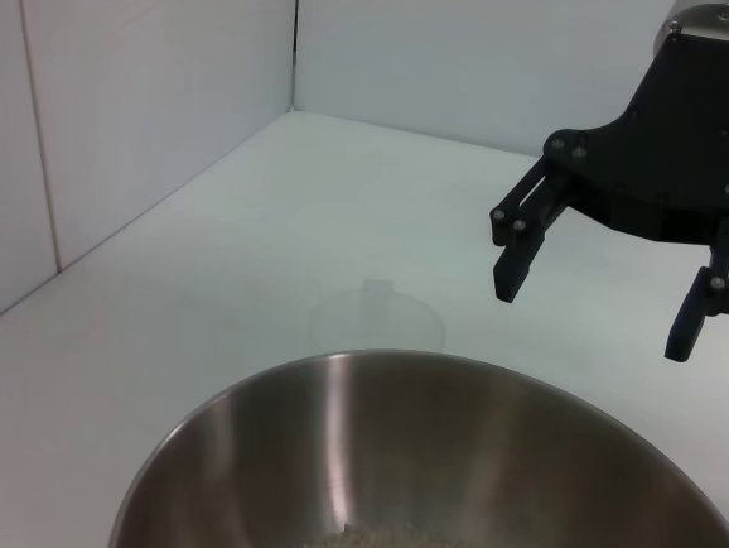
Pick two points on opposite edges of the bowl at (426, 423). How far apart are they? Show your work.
Real size ≈ 21.3 cm
Opposite edges: (138, 474), (684, 474)
Size in pixels = 684 − 138 = 546 px
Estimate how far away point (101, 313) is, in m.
0.52
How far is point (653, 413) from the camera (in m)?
0.46
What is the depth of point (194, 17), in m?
0.62
